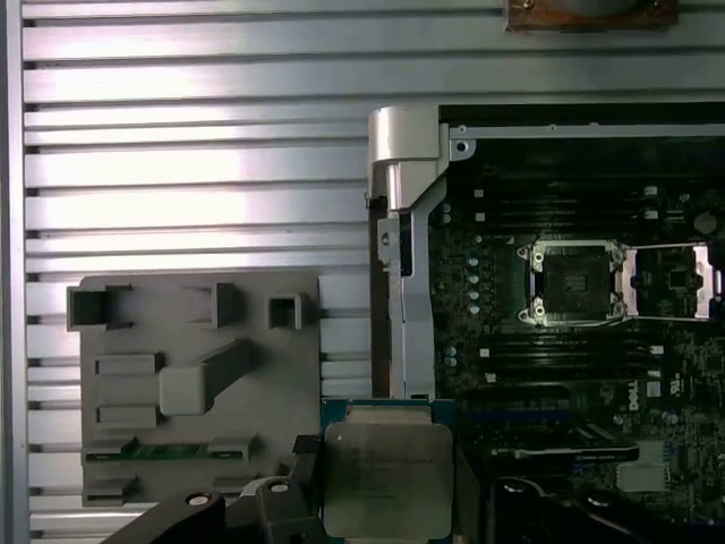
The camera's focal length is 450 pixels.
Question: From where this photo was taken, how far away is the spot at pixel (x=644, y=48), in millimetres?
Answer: 419 millimetres

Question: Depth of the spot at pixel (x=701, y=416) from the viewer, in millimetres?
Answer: 393 millimetres

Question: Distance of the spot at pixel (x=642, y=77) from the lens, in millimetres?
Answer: 419 millimetres

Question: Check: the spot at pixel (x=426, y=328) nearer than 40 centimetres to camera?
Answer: yep

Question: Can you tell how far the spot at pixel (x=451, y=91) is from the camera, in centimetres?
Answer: 41.9 centimetres

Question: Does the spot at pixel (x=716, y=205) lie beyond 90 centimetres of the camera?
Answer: nope

